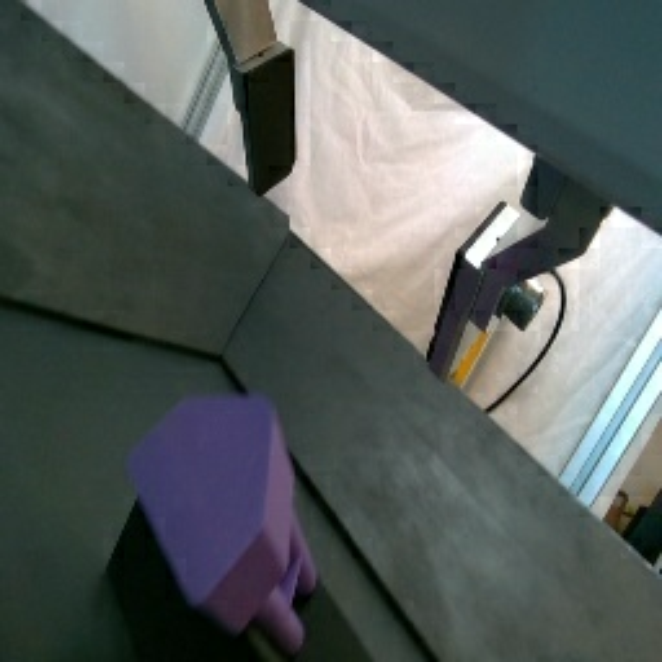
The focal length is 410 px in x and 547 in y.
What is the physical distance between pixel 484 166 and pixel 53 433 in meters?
0.585

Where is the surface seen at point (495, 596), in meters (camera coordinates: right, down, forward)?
(0.154, 0.177, 0.360)

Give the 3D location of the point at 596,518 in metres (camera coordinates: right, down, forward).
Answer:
(0.273, 0.139, 0.401)

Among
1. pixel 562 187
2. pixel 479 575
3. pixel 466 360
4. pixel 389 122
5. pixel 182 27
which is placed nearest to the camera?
pixel 562 187

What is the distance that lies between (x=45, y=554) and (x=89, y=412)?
0.111 meters

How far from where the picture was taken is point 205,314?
49.9 cm

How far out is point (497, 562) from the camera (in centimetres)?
37.6

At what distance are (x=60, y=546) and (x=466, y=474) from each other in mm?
361

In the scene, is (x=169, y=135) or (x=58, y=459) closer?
(x=58, y=459)

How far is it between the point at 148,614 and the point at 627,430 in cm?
49.3

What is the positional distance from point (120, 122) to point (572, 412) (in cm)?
58.4

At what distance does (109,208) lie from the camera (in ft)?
1.330

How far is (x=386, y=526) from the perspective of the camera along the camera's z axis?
1.294 ft

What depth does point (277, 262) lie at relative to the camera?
24.22 inches

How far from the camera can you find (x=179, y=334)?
46.3 centimetres

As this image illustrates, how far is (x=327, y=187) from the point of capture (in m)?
0.739

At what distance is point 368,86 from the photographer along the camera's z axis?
73.4cm

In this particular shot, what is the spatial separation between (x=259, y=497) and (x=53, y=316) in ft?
1.050

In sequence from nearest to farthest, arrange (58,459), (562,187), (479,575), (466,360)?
1. (562,187)
2. (58,459)
3. (479,575)
4. (466,360)

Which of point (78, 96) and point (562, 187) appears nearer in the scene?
point (562, 187)

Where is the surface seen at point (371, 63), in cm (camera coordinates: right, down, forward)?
(8.8, -37.3, 74.0)

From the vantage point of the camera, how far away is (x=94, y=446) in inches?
11.05

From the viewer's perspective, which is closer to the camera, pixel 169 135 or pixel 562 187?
pixel 562 187
